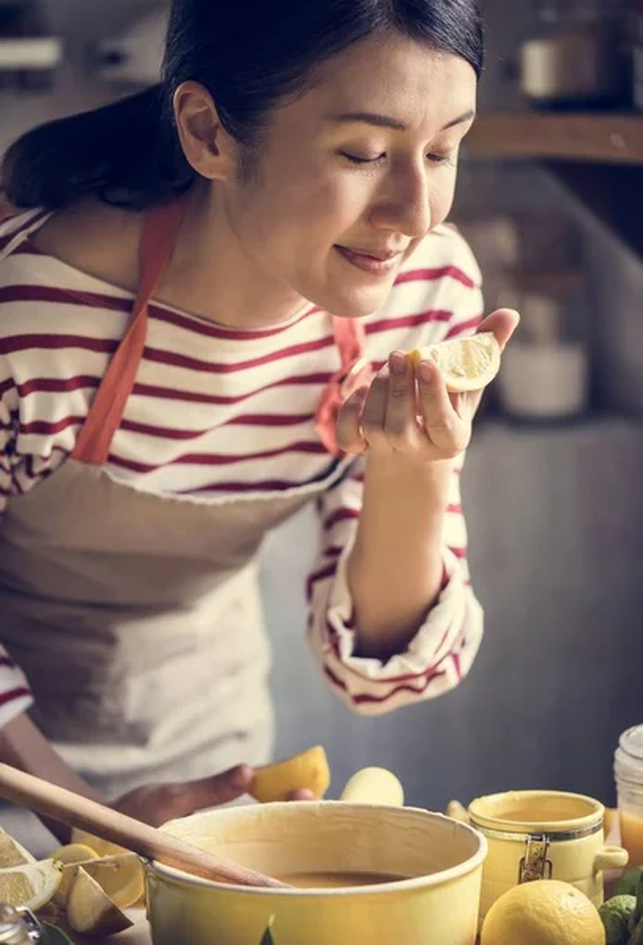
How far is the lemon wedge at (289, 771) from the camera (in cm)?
153.2
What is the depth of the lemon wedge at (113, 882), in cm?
138.9
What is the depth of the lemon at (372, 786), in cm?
145.9
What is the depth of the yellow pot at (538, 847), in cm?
134.3
